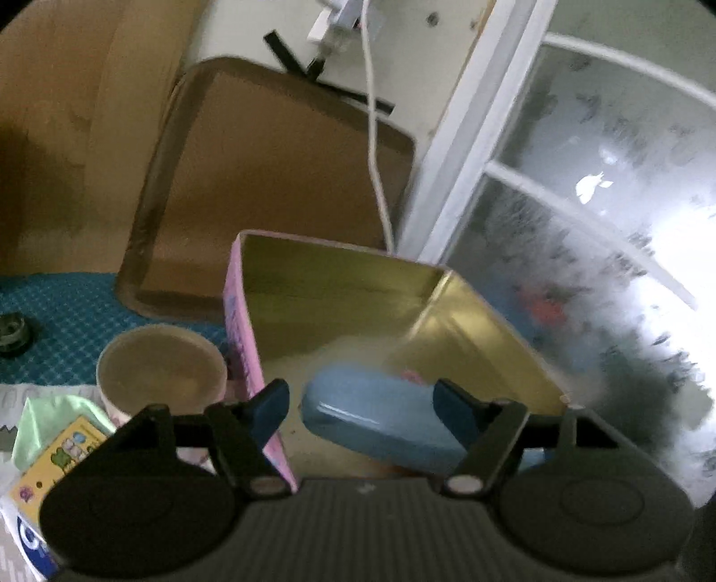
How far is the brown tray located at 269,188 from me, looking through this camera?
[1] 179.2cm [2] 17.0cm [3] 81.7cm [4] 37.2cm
4
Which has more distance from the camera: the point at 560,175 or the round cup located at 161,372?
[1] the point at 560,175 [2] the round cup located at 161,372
1
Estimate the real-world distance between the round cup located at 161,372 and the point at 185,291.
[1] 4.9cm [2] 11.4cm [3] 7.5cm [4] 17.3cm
4
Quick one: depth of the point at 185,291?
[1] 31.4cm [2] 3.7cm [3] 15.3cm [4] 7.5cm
1
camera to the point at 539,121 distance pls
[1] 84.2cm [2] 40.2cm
2
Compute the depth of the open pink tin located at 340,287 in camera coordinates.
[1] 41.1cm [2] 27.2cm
1
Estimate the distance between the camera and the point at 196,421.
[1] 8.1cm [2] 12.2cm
1
